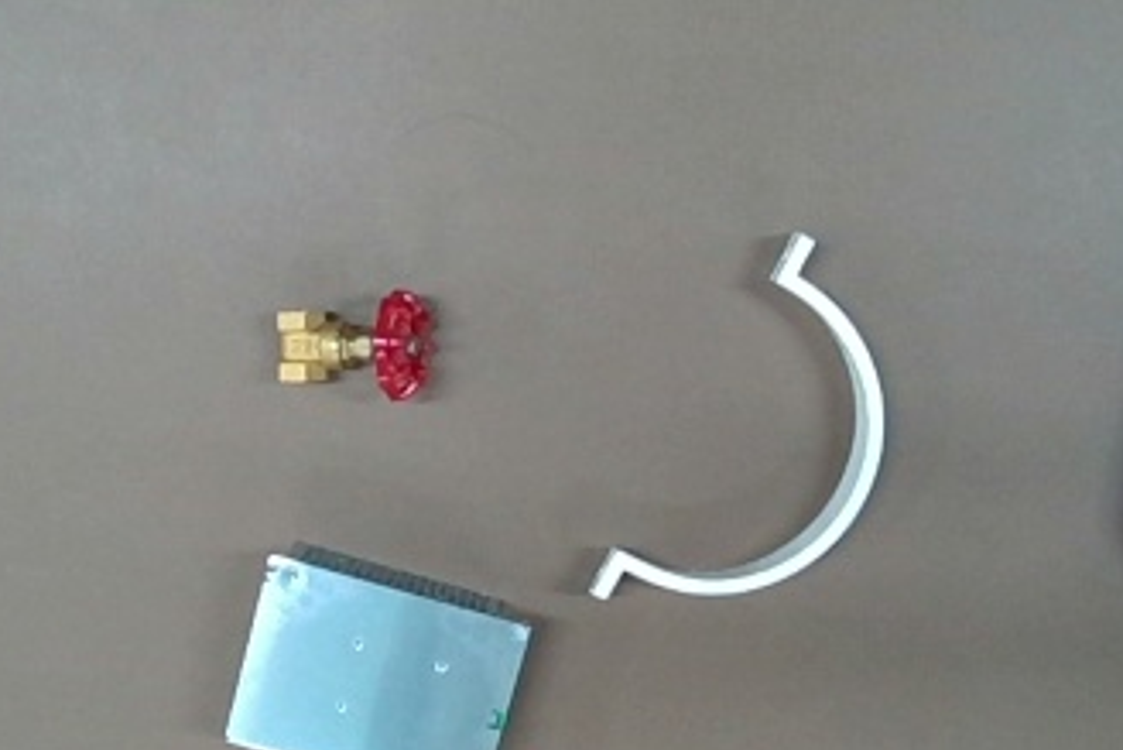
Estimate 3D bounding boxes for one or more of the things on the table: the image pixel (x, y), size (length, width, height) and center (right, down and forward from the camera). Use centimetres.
white curved handle: [830, 522]; [19.3, 9.3, 2.5]; [10.2, 4.0, 64.9] cm

